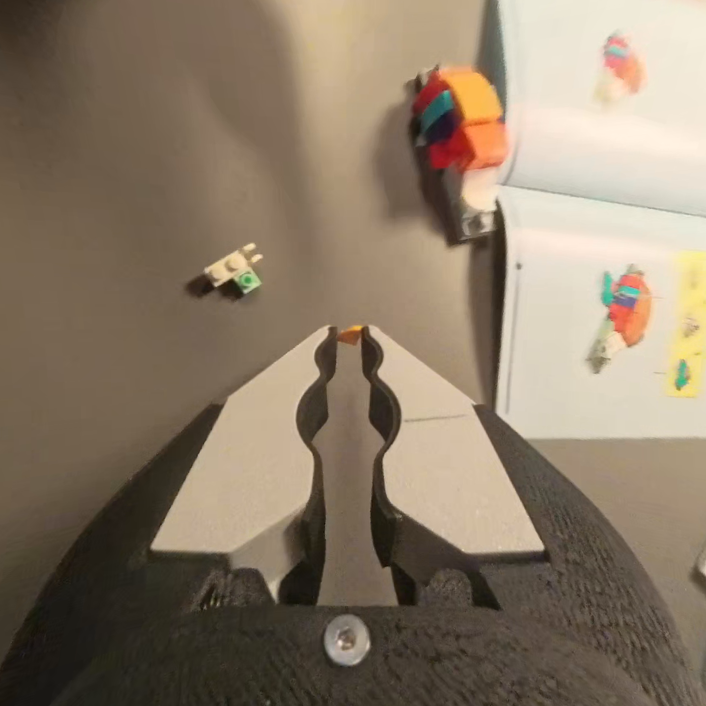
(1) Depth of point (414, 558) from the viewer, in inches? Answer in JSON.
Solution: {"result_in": 2.8}
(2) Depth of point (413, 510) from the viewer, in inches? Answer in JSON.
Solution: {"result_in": 2.7}
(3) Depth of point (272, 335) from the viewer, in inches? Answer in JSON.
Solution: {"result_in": 6.6}
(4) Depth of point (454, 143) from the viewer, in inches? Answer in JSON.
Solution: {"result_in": 6.8}
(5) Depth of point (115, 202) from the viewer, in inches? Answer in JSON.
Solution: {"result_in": 6.2}
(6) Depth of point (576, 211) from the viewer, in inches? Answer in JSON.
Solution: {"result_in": 7.9}
